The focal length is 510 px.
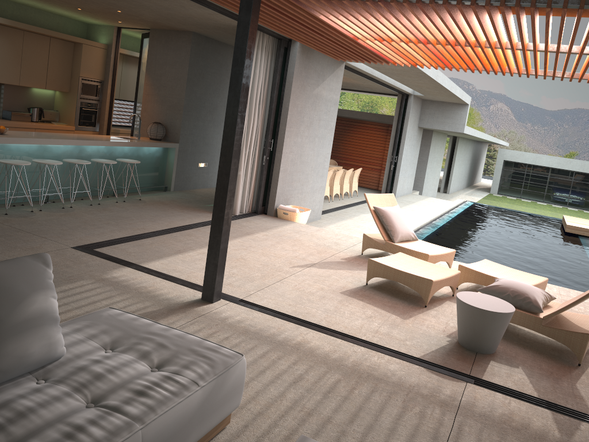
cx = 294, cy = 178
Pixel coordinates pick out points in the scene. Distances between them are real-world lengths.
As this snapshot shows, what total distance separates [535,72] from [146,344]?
20.9 ft

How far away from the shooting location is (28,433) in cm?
183

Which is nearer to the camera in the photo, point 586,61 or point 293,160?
point 586,61

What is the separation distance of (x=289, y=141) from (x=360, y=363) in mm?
5402

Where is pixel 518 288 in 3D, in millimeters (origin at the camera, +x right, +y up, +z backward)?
(2068, -1018, -4692)

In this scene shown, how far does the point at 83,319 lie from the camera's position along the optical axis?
283 centimetres

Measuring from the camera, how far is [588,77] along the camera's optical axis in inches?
278

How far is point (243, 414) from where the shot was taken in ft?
9.26

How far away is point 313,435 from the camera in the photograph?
2.72 m

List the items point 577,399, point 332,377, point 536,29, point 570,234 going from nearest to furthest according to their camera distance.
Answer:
point 332,377, point 577,399, point 536,29, point 570,234

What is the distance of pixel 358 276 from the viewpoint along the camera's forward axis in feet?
19.2

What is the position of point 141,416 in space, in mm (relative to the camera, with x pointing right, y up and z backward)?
(-606, -944, -2016)

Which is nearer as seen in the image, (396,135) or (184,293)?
(184,293)

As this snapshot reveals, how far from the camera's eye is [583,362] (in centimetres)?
432

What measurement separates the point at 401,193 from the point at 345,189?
3.40 metres

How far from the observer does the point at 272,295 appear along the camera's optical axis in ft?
15.8

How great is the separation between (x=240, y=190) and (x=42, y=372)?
592cm

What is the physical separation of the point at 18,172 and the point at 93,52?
3.84 metres

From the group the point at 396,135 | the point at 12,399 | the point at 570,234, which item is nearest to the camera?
the point at 12,399

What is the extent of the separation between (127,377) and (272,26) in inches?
195

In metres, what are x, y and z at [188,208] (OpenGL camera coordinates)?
(-1.71, -0.48, -8.19)

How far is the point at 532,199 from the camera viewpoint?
30082 mm

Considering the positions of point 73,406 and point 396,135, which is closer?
point 73,406
